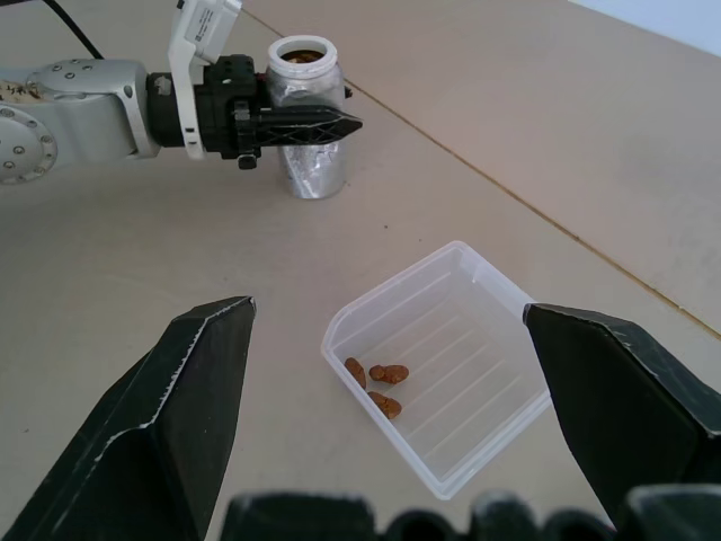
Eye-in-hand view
What distance separates pixel column 196, row 264 from the camera?
[1] 164 millimeters [2] 313 millimeters
Answer: [2] 313 millimeters
Quick one: pixel column 649, row 49 nearer the lens than the jar at column 309, row 151?
[1] Yes [2] No
Answer: [2] No
Pixel column 572, row 333 is how far from the camera?
[1] 84 millimeters [2] 55 millimeters
Answer: [1] 84 millimeters
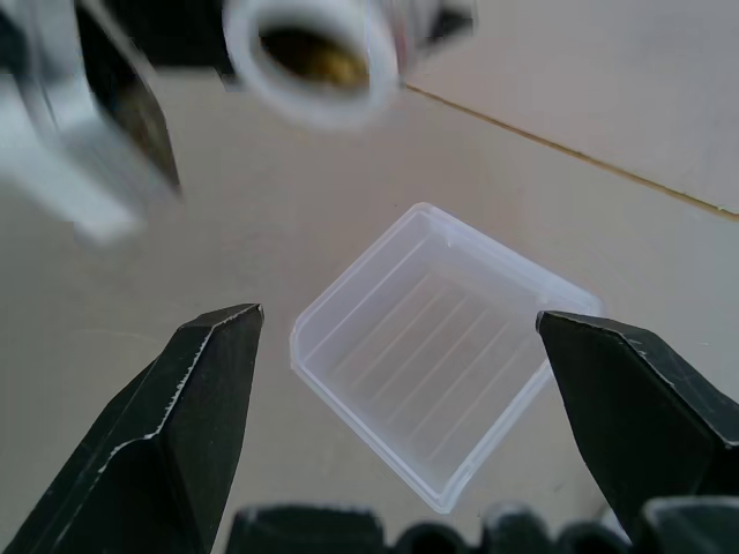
What distance separates pixel column 681, row 398 from the camera?
[1] 44 millimeters [2] 63 millimeters
Answer: [2] 63 millimeters
Quick one: pixel column 76, row 61 nearer the lens than the box at column 445, row 371?
[1] No [2] Yes
Answer: [2] Yes
Pixel column 348, row 302 is how far from the camera?
[1] 231 millimeters [2] 111 millimeters
Answer: [1] 231 millimeters
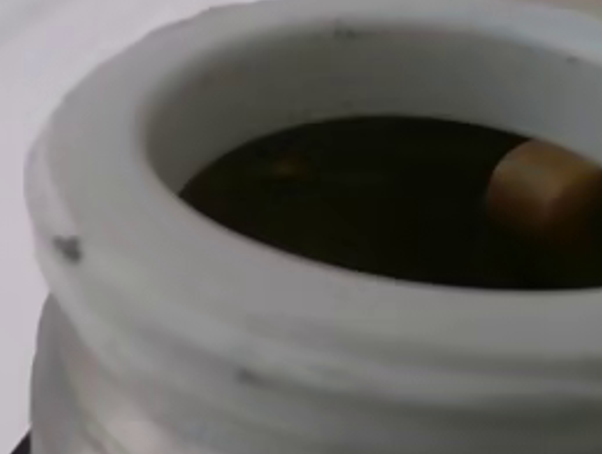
What distance separates pixel column 219, row 161 from the camera?
[1] 35 millimeters [2] 122 millimeters [3] 65 millimeters [4] 18 millimeters
Answer: [3] 65 millimeters
Pixel column 268, row 173 is how far from the camera?
[1] 68 millimeters [2] 33 millimeters
Answer: [1] 68 millimeters
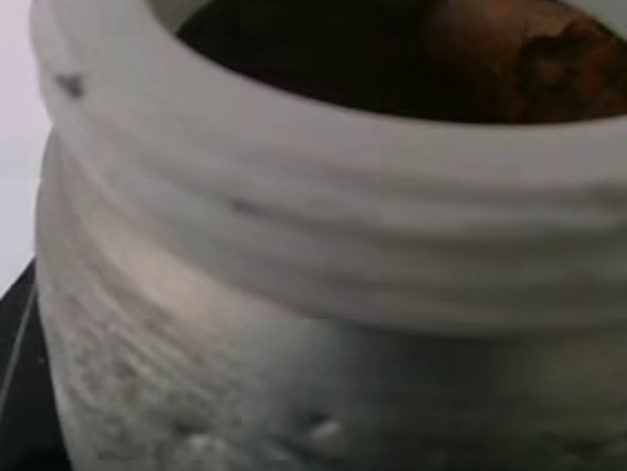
What distance separates pixel column 562, row 285 from the camera?
[1] 104 millimeters [2] 58 millimeters
Answer: [2] 58 millimeters
The jar at column 416, row 276 is how far from the camera?
[1] 56 millimeters [2] 104 millimeters
Answer: [1] 56 millimeters
